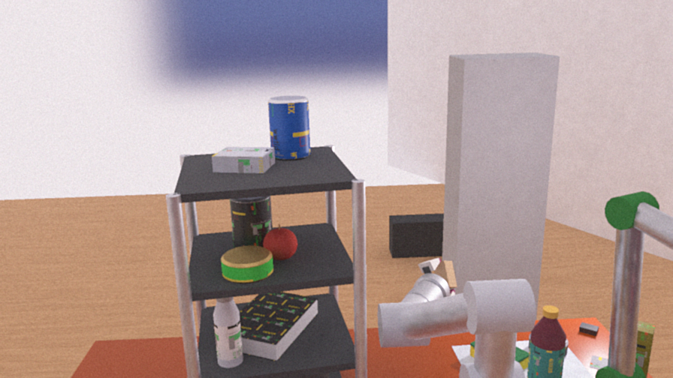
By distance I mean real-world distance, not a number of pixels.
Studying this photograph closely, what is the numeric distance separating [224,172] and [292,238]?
0.165 metres

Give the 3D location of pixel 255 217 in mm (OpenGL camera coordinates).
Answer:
(-144, -51, -990)

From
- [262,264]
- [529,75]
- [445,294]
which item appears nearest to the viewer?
[262,264]

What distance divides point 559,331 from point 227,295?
26.22 inches

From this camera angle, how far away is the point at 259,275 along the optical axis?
912 millimetres

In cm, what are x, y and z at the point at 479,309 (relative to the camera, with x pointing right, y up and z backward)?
(23.1, -19.4, -90.1)

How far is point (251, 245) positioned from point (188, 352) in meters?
0.210

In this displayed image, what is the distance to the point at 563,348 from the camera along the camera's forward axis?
1.119m

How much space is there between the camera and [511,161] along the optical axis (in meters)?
2.376

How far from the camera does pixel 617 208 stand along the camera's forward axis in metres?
0.934

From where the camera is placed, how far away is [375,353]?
1310 mm

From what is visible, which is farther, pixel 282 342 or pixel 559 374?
pixel 559 374

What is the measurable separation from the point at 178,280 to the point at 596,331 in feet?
3.353

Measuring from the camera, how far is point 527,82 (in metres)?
2.282

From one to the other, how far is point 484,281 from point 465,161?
4.864 feet

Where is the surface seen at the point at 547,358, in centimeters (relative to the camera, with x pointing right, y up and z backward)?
(42.3, -33.9, -111.7)

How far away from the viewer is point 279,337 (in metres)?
0.997

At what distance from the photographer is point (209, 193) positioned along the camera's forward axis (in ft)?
2.767

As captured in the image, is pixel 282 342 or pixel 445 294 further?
pixel 445 294

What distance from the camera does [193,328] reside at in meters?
0.893

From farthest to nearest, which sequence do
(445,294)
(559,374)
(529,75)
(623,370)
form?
1. (529,75)
2. (445,294)
3. (559,374)
4. (623,370)

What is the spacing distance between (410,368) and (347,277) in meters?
0.439

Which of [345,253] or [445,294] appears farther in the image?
[445,294]
